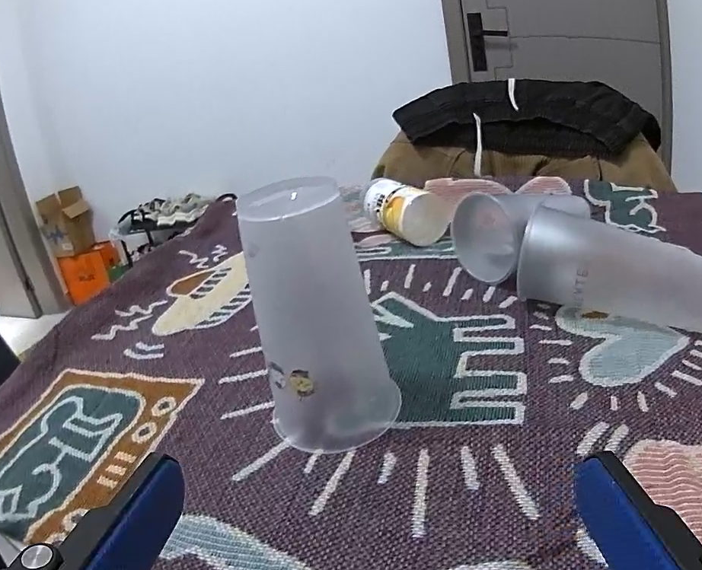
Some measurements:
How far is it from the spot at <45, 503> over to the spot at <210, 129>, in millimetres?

2047

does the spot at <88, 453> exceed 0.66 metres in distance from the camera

No.

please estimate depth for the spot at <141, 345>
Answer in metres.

0.450

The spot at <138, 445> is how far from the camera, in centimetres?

30.7

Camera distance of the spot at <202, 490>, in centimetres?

26.4

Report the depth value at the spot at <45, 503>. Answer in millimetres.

261

